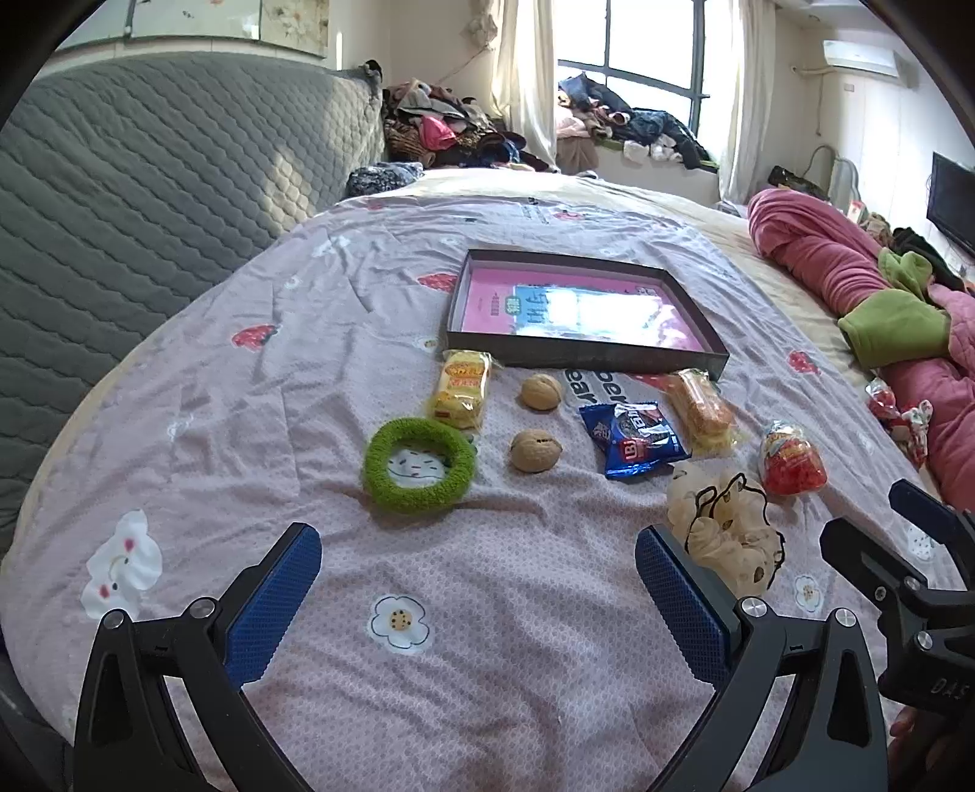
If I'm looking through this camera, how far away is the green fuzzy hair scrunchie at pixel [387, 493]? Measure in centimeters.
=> about 22.4cm
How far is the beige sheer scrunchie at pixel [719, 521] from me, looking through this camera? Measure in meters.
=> about 0.185m
